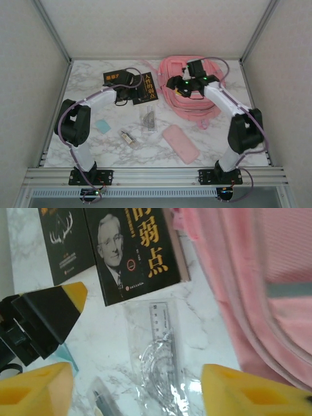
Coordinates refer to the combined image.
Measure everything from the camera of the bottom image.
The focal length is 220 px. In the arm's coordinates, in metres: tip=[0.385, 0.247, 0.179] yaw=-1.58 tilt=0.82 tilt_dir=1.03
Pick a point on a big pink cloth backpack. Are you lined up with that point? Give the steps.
Big pink cloth backpack: pixel (293, 220)
Going straight down, the gripper lands at: (233, 325)
Error right in the image ~ 0.039 m
Error up in the image ~ 0.073 m
Image right, in the arm's axes = (cos(yaw), sin(yaw)) = (cos(-1.58), sin(-1.58)) = (-0.009, -1.000)
Image up, in the arm's axes = (-sin(yaw), cos(yaw)) = (1.000, -0.009)
Move = error right * image right + error up * image up = 0.039 * (-0.009, -1.000) + 0.073 * (1.000, -0.009) = (0.073, -0.040) m
Target = tip + move = (0.385, 0.247) + (0.073, -0.040) = (0.458, 0.207) m
Distance to move = sqrt(0.073**2 + (-0.040)**2) = 0.083 m
Lined up (within 0.02 m)? 0.083 >= 0.02, so no
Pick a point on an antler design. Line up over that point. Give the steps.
Antler design: pixel (69, 222)
Going straight down, the gripper lands at: (233, 325)
Error right in the image ~ -0.289 m
Error up in the image ~ 0.128 m
Image right, in the arm's axes = (cos(yaw), sin(yaw)) = (cos(-1.58), sin(-1.58)) = (-0.009, -1.000)
Image up, in the arm's axes = (-sin(yaw), cos(yaw)) = (1.000, -0.009)
Move = error right * image right + error up * image up = -0.289 * (-0.009, -1.000) + 0.128 * (1.000, -0.009) = (0.131, 0.288) m
Target = tip + move = (0.385, 0.247) + (0.131, 0.288) = (0.516, 0.535) m
Distance to move = sqrt(0.131**2 + 0.288**2) = 0.316 m
Lined up already (within 0.02 m)? 0.316 >= 0.02, so no
